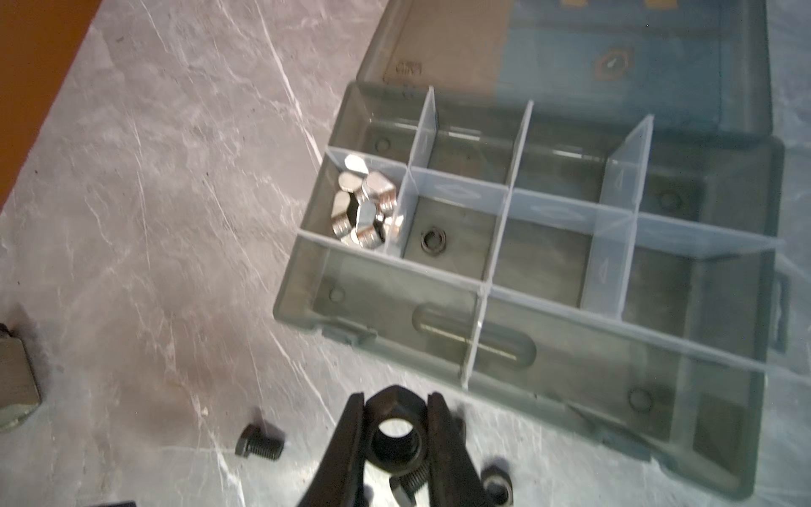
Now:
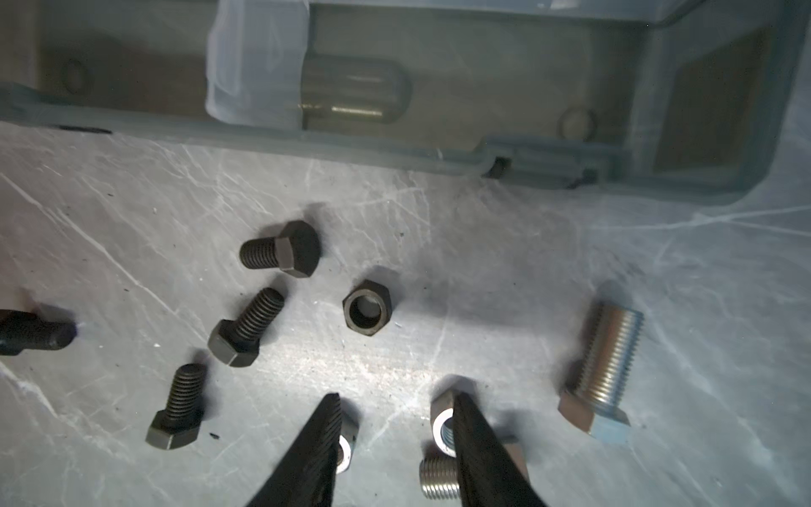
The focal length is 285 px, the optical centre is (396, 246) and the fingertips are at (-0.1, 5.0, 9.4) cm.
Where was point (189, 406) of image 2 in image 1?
out of view
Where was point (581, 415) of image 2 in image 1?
out of view
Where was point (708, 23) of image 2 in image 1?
[717, 381]
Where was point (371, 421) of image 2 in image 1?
out of view
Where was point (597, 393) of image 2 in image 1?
out of view
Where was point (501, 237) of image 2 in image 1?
[590, 459]
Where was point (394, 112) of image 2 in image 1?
[525, 363]
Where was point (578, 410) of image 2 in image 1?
out of view
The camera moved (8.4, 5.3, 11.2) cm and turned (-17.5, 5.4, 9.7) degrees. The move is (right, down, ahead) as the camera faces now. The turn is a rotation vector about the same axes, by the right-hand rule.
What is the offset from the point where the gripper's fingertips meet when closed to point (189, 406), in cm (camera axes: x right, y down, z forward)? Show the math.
Match in image 1: out of view, so can't triangulate
Estimated depth ≈ 14.6 cm
Right of the camera ≈ -10.6 cm
Down from the camera ≈ 7.7 cm
From the fingertips = (right, down, depth) - fingertips = (-10.6, 7.7, 14.6) - (-0.1, 5.0, 9.4) = (-10.5, 2.7, 5.2) cm
Between the fingers? no
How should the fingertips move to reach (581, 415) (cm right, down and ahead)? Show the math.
Match in image 1: out of view, so can't triangulate
Estimated depth ≈ 11.4 cm
Right of the camera ≈ 7.5 cm
Down from the camera ≈ 6.4 cm
From the fingertips = (right, down, depth) - fingertips = (7.5, 6.4, 11.4) - (-0.1, 5.0, 9.4) = (7.6, 1.4, 2.0) cm
Between the fingers? no
